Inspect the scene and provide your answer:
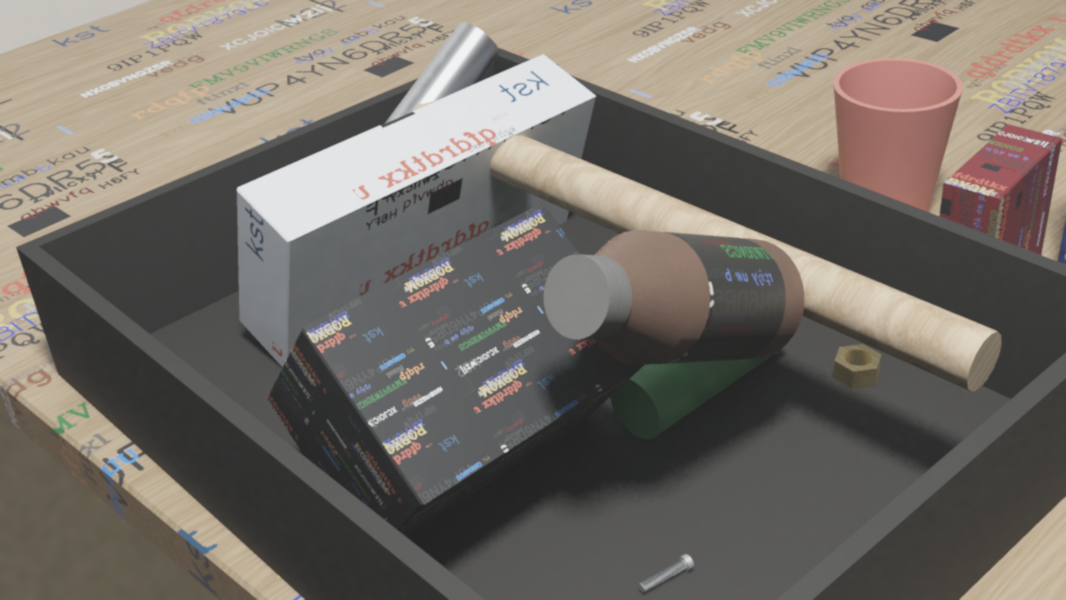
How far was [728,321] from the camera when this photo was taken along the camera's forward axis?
49.6cm

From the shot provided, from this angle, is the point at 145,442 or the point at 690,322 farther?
the point at 145,442

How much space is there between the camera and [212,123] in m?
0.887

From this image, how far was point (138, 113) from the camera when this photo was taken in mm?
907

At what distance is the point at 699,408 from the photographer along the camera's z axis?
1.965 feet

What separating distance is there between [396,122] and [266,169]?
0.088 m

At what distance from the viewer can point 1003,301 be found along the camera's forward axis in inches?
22.48

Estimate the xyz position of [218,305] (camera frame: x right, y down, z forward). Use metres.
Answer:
(-0.166, 0.003, 0.695)

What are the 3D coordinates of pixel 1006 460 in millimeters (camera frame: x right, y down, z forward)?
(172, 58, 477)

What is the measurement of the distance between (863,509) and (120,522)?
2.990 ft

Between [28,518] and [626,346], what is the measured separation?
0.880 m

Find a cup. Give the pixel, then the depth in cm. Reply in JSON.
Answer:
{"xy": [895, 136], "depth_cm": 68.0}

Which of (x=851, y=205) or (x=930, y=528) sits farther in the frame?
(x=851, y=205)

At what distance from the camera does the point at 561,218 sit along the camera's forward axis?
0.739 meters

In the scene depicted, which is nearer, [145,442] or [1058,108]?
[145,442]

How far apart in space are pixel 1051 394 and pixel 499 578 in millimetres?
220

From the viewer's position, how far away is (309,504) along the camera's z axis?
0.471 meters

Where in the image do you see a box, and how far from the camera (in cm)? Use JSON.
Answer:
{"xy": [443, 375], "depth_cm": 50.1}

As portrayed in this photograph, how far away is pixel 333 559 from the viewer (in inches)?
18.75
